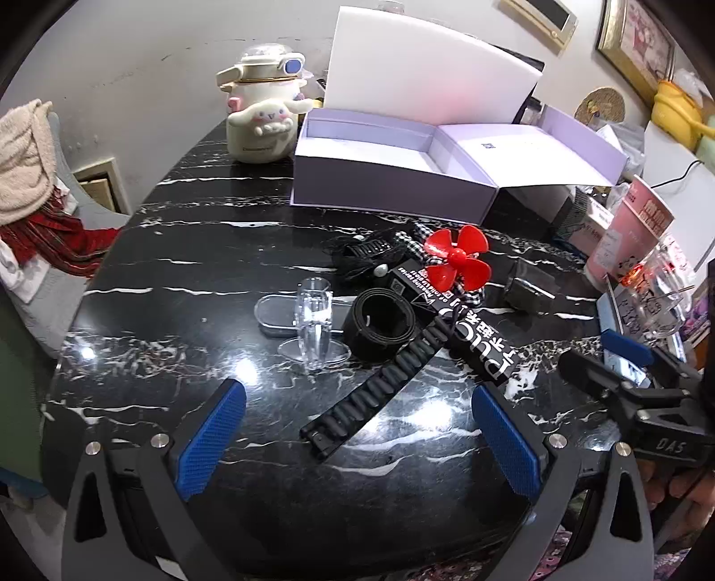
**Could you estimate how far the spot at [140, 299] is from the camera in cm? A rough figure will do.**
17 centimeters

**What's the distance to the spot at [413, 314] from the camera position in cm? A rough figure will do.**
17 centimeters

**Is the spot at [519, 382] farther from the camera than the spot at [289, 413], or is it the other way around?**
the spot at [519, 382]

**Judge whether the spot at [309, 128] lies more than 20 centimeters away from the camera. Answer yes or no.**
yes

**What's the range from the camera to the spot at [275, 475] in cm? A rough figure will do.**
12 centimeters

